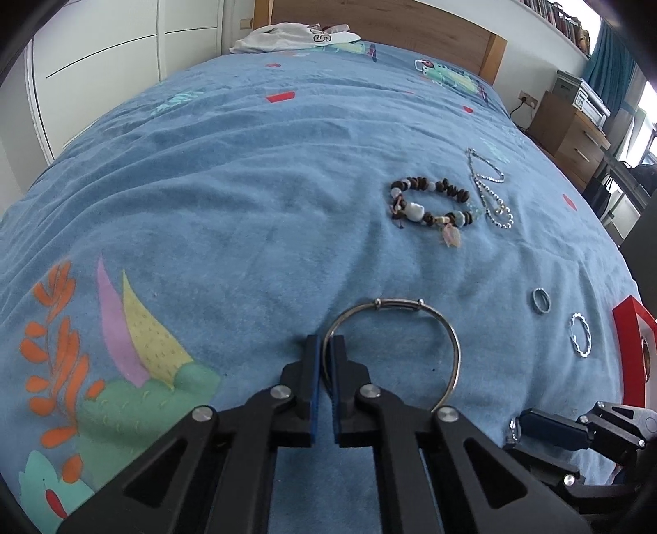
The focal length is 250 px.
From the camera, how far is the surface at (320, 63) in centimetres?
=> Roughly 55 cm.
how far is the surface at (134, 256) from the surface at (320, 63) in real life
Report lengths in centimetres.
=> The distance is about 76 cm.
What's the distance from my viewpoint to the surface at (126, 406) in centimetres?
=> Somewhere near 8 cm.
